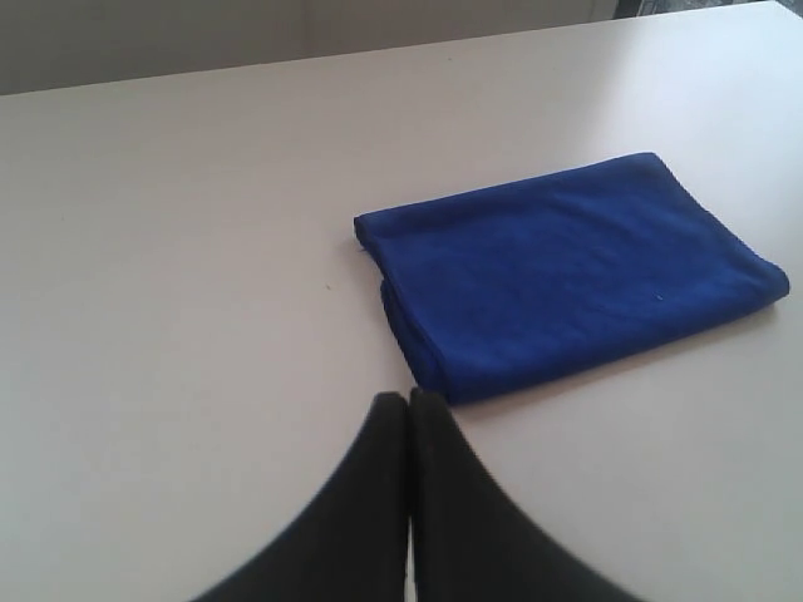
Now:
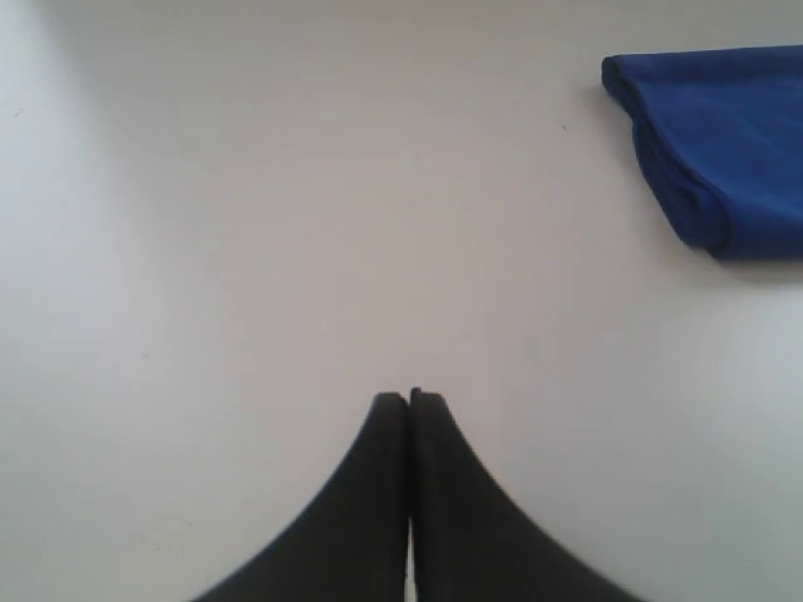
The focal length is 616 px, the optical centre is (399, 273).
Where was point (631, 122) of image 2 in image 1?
[381, 277]
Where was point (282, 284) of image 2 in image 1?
[95, 512]
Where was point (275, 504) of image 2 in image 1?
out of view
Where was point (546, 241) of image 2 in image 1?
[320, 414]
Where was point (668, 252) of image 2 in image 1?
hidden
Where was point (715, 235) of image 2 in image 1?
[440, 390]
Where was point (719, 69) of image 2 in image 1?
[441, 217]
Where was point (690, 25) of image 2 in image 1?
[423, 160]
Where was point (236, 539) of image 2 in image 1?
out of view
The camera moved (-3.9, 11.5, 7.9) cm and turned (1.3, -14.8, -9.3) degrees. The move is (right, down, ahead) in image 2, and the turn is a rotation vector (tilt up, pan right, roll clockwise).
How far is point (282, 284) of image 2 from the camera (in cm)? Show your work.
Match in image 1: (95, 512)
Lens distortion: small
Without the rotation = (95, 512) rotated by (-1.3, 14.8, 9.3) degrees = (240, 470)
Disparity in y = 470 - 284 = 186 px
Pixels from centre = 470 - 273 = 197 px
Depth = (focal length * move down - pixels from centre * move ahead) / disparity = (616 * 11.5 - 197 * 7.9) / 186 = (7084 - 1556.3) / 186 = 5527.7 / 186 = 29.7 cm
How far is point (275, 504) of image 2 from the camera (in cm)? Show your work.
Match in image 1: out of view, so can't triangulate
Depth by eye ~ 22.9 cm
